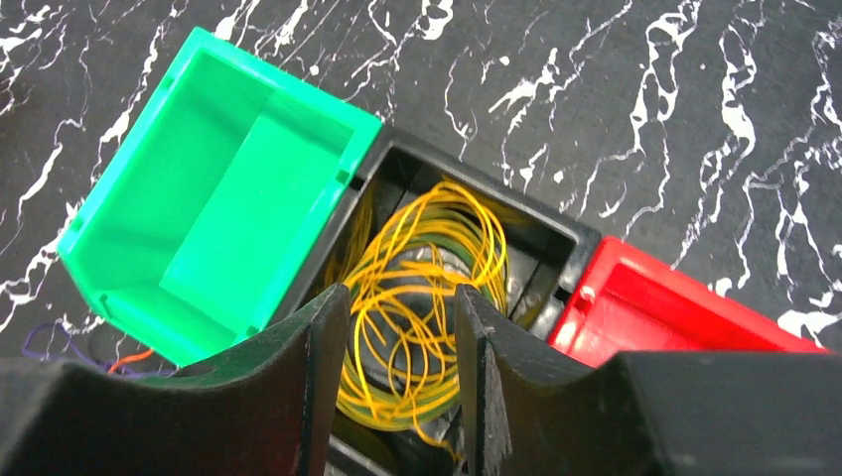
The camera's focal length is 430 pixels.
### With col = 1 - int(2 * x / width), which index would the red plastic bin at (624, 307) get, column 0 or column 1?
column 0

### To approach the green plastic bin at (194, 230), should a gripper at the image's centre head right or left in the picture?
left

